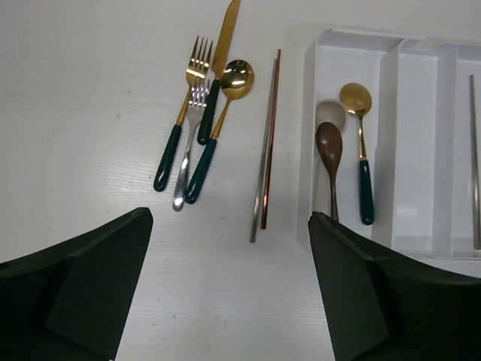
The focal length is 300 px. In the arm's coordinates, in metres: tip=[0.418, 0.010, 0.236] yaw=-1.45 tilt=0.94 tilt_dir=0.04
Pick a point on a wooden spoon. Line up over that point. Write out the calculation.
Wooden spoon: at (328, 134)
Where the gripper would land: (216, 205)
Error right in the picture ≈ 0.127 m
Error up in the picture ≈ 0.083 m
Picture right, in the arm's axes = (cos(yaw), sin(yaw)) = (cos(-1.45), sin(-1.45)) = (0.121, -0.993)
Picture up, in the arm's axes = (-sin(yaw), cos(yaw)) = (0.993, 0.121)
Move = error right · picture right + error up · picture up = 0.127 · (0.121, -0.993) + 0.083 · (0.993, 0.121) = (0.098, -0.116) m
Target = tip + move = (0.418, 0.010) + (0.098, -0.116) = (0.516, -0.106) m
Distance to move = √(0.098² + (-0.116)²) = 0.152 m
Lined up before moving (within 0.02 m)? 0.152 ≥ 0.02, so no
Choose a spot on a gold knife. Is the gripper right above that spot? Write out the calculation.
Gold knife: at (222, 47)
Where the gripper would land: (216, 205)
Error right in the picture ≈ 0.005 m
Error up in the picture ≈ 0.196 m
Picture right, in the arm's axes = (cos(yaw), sin(yaw)) = (cos(-1.45), sin(-1.45)) = (0.121, -0.993)
Picture up, in the arm's axes = (-sin(yaw), cos(yaw)) = (0.993, 0.121)
Move = error right · picture right + error up · picture up = 0.005 · (0.121, -0.993) + 0.196 · (0.993, 0.121) = (0.195, 0.019) m
Target = tip + move = (0.418, 0.010) + (0.195, 0.019) = (0.613, 0.029) m
Distance to move = √(0.195² + 0.019²) = 0.196 m
Lined up (within 0.02 m)? 0.196 ≥ 0.02, so no
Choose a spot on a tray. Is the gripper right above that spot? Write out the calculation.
Tray: at (415, 75)
Where the gripper would land: (216, 205)
Error right in the picture ≈ 0.260 m
Error up in the picture ≈ 0.173 m
Picture right, in the arm's axes = (cos(yaw), sin(yaw)) = (cos(-1.45), sin(-1.45)) = (0.121, -0.993)
Picture up, in the arm's axes = (-sin(yaw), cos(yaw)) = (0.993, 0.121)
Move = error right · picture right + error up · picture up = 0.260 · (0.121, -0.993) + 0.173 · (0.993, 0.121) = (0.203, -0.237) m
Target = tip + move = (0.418, 0.010) + (0.203, -0.237) = (0.621, -0.227) m
Distance to move = √(0.203² + (-0.237)²) = 0.312 m
Lined up (within 0.02 m)? 0.312 ≥ 0.02, so no
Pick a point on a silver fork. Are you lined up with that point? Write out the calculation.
Silver fork: at (198, 103)
Where the gripper would land: (216, 205)
Error right in the picture ≈ -0.025 m
Error up in the picture ≈ 0.125 m
Picture right, in the arm's axes = (cos(yaw), sin(yaw)) = (cos(-1.45), sin(-1.45)) = (0.121, -0.993)
Picture up, in the arm's axes = (-sin(yaw), cos(yaw)) = (0.993, 0.121)
Move = error right · picture right + error up · picture up = -0.025 · (0.121, -0.993) + 0.125 · (0.993, 0.121) = (0.121, 0.040) m
Target = tip + move = (0.418, 0.010) + (0.121, 0.040) = (0.539, 0.050) m
Distance to move = √(0.121² + 0.040²) = 0.127 m
Lined up (within 0.02 m)? 0.127 ≥ 0.02, so no
